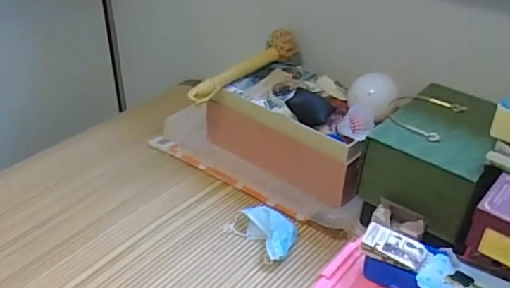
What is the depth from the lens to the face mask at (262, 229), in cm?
96.1
